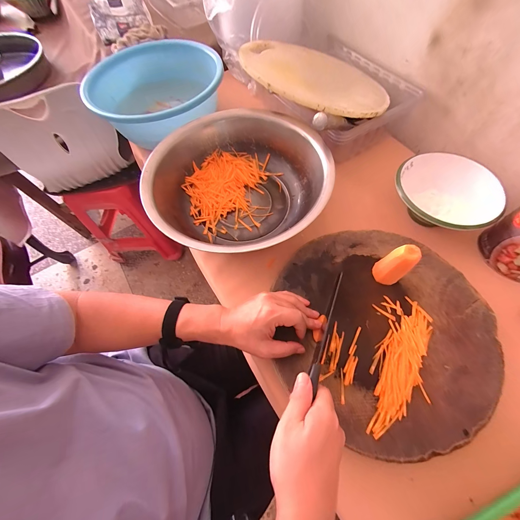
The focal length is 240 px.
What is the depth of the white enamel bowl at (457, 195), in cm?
47.9
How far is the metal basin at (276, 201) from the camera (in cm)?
51.3
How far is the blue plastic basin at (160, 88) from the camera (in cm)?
64.2
